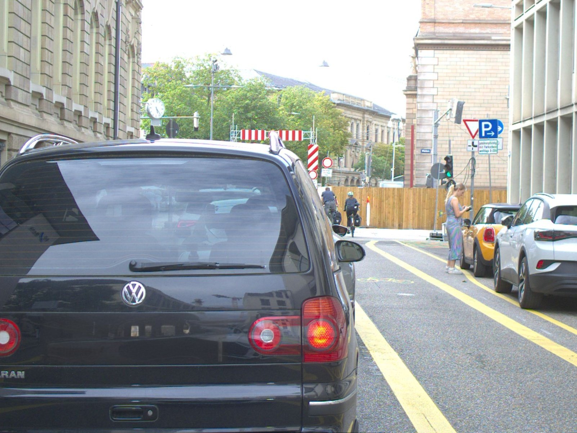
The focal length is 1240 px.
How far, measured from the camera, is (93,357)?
4.74 m

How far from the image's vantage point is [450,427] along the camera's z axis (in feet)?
26.7

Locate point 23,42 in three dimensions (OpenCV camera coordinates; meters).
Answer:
(-6.26, -4.08, 29.15)

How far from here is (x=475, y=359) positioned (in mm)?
11622

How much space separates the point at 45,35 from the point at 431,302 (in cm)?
1864

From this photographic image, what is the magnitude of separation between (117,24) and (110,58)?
2181 millimetres

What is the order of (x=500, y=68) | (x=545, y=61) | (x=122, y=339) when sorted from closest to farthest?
(x=122, y=339) → (x=545, y=61) → (x=500, y=68)

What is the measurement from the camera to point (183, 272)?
7748 millimetres

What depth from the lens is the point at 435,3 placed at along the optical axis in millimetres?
64339

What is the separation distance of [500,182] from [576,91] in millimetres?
27433

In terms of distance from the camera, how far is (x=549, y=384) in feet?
33.4

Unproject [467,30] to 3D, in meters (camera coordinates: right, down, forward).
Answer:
(9.33, -9.61, 64.29)

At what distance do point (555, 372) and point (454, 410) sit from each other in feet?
7.59

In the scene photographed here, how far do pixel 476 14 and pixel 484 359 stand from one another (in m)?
54.5

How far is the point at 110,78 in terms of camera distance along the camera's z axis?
141ft

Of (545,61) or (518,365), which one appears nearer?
(518,365)

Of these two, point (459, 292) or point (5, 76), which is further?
point (5, 76)

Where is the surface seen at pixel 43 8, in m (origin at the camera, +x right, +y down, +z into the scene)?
(-6.56, -5.53, 33.01)

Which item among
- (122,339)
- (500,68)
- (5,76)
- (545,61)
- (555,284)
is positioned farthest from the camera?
(500,68)

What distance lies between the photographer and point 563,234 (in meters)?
16.6

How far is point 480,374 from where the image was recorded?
10543mm

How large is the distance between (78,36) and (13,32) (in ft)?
24.8

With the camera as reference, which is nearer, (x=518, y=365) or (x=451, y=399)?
(x=451, y=399)
